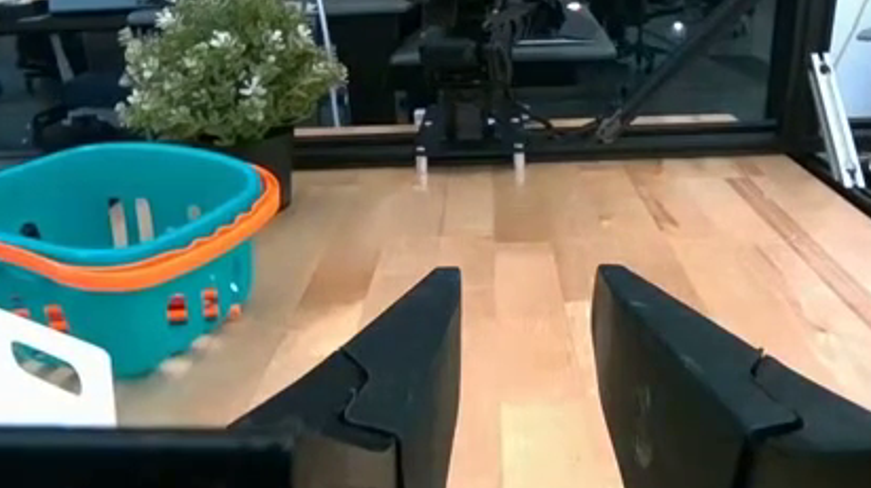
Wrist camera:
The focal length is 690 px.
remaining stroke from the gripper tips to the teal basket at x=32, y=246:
0.24m
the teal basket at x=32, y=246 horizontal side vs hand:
Left
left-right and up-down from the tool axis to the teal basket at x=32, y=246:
Left 0.25m, down 0.10m
